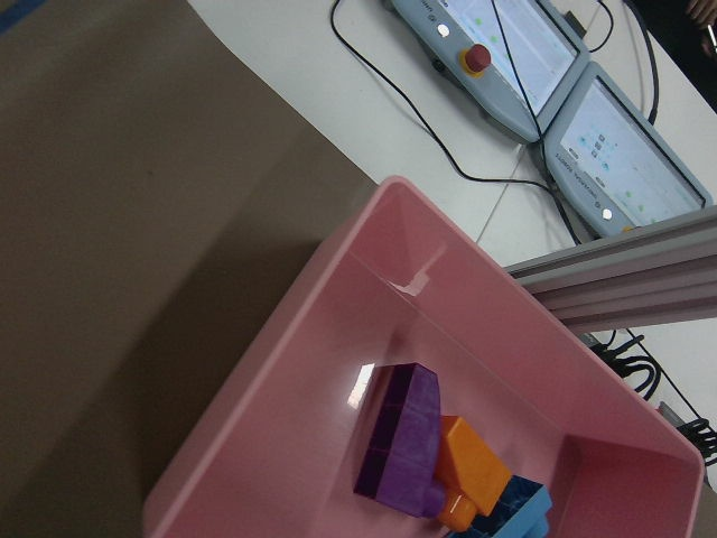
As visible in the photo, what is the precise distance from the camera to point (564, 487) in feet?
1.472

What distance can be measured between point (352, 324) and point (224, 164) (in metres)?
0.147

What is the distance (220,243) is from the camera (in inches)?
13.89

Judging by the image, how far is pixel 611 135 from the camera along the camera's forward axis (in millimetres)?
724

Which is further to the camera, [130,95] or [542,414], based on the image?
[542,414]

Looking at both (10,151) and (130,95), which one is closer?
(10,151)

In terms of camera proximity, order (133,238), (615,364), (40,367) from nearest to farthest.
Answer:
(40,367)
(133,238)
(615,364)

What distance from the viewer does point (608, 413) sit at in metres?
0.399

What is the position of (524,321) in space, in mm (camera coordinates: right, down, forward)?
(114, 34, 360)

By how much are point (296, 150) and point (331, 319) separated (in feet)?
0.430

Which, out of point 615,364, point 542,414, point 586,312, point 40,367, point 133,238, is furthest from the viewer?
point 615,364

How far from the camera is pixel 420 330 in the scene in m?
0.412

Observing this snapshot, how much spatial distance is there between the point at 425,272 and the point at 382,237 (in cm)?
4.1

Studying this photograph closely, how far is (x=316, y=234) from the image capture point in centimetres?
38.8

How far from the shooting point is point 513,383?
17.11 inches

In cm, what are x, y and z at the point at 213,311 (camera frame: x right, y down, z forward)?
(-9.5, 2.5, 34.0)

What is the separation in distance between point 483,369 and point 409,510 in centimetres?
13.8

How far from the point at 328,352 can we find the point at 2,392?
194mm

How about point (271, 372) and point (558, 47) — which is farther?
point (558, 47)

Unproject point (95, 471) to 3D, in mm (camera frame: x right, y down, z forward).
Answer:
(-148, 112, 293)

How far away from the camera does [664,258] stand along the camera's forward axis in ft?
0.970

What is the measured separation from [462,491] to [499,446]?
0.245 ft

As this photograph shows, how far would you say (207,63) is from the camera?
1.236 feet
